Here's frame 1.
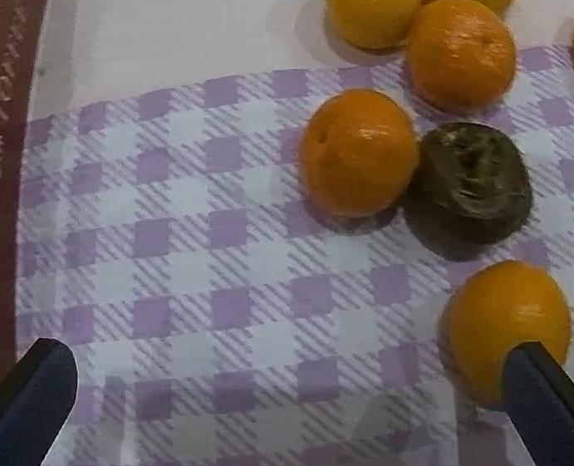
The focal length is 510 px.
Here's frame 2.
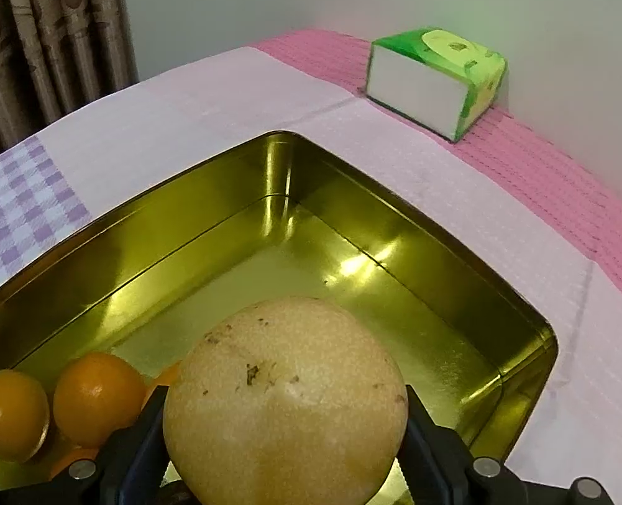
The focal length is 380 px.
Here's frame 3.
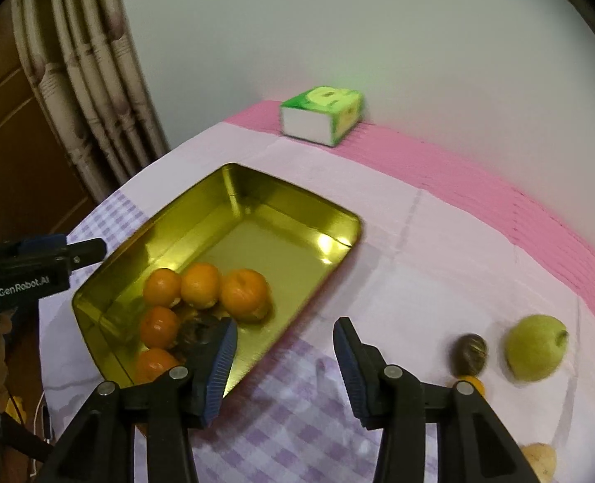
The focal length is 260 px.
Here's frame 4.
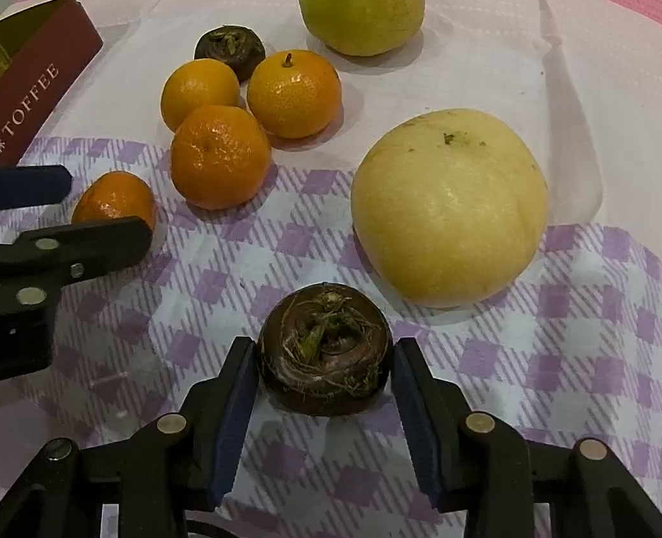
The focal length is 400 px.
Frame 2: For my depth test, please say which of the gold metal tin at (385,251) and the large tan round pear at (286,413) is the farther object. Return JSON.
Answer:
{"value": "gold metal tin"}
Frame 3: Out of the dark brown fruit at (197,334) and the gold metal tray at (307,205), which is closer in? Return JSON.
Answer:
{"value": "dark brown fruit"}
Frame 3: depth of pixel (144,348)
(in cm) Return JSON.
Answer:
{"value_cm": 18.7}
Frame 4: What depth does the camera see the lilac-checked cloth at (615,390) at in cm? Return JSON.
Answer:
{"value_cm": 10.2}
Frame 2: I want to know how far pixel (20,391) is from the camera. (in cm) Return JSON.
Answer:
{"value_cm": 11.2}
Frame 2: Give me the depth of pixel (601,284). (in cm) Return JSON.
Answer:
{"value_cm": 22.5}
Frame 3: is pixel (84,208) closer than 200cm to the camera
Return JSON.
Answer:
{"value": true}
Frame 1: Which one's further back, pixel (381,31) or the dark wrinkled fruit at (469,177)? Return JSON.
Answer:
{"value": "pixel (381,31)"}
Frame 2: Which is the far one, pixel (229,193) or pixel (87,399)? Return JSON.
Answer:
{"value": "pixel (229,193)"}
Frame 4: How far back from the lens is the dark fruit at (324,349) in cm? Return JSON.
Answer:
{"value_cm": 11.1}
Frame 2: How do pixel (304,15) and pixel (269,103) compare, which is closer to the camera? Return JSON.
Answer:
{"value": "pixel (269,103)"}
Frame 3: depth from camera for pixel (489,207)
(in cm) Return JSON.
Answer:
{"value_cm": 28.4}
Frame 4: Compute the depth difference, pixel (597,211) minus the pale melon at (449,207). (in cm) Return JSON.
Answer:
{"value_cm": 2.7}
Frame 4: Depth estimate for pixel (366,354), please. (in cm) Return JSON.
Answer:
{"value_cm": 11.2}
